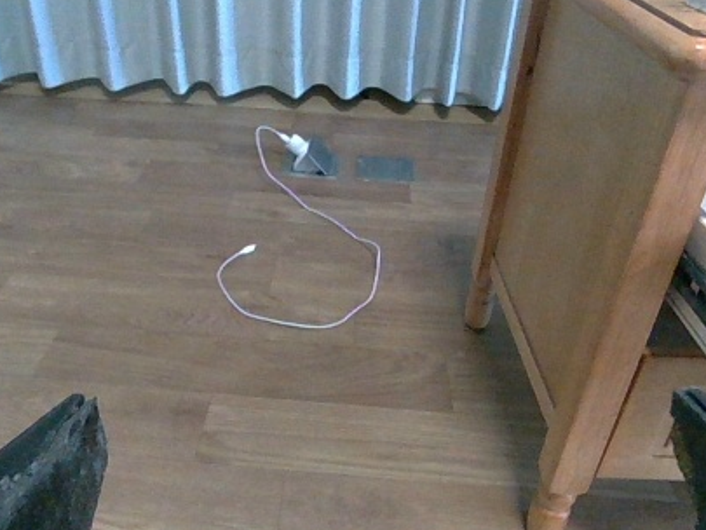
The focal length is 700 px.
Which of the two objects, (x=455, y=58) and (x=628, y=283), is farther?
(x=455, y=58)

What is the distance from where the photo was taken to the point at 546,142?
72.4 centimetres

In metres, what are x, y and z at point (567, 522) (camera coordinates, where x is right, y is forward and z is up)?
(0.215, 0.706, -0.259)

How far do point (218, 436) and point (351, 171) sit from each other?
80.6cm

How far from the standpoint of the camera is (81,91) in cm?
182.5

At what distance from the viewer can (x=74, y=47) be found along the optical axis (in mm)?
1730

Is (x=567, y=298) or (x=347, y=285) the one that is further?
(x=347, y=285)

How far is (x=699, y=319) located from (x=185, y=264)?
82.3 cm

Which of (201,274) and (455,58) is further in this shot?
(455,58)

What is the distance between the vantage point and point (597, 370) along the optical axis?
0.571 meters

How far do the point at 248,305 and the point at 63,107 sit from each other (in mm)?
1001

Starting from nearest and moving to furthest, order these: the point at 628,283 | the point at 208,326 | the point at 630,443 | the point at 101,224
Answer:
the point at 628,283 < the point at 630,443 < the point at 208,326 < the point at 101,224

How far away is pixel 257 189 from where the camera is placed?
1390 millimetres

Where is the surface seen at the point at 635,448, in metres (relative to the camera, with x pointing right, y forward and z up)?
(0.250, 0.628, -0.164)

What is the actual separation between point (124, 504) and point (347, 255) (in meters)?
0.591

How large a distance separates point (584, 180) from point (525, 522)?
0.367 meters

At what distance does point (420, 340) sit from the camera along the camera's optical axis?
100.1cm

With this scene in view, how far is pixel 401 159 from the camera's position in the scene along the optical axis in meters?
1.570

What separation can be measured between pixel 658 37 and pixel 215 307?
0.739m

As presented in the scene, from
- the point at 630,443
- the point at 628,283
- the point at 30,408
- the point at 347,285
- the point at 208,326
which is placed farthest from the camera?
the point at 347,285

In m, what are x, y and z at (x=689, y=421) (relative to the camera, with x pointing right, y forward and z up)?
(0.046, 0.096, -0.021)

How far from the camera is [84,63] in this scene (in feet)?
5.778

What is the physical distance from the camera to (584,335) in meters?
0.585
